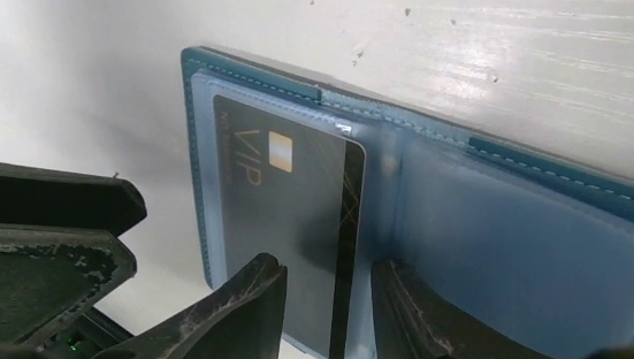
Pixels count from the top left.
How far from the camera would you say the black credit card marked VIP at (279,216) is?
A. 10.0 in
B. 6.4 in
B. 6.4 in
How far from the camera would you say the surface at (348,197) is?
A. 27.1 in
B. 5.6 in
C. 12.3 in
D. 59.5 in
B. 5.6 in
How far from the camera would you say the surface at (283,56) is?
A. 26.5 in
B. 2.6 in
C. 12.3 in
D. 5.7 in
D. 5.7 in
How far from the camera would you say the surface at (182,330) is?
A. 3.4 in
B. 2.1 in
A. 3.4 in
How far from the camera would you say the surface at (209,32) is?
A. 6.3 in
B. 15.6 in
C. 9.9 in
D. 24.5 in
A. 6.3 in
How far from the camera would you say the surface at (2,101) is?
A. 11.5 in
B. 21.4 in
A. 11.5 in
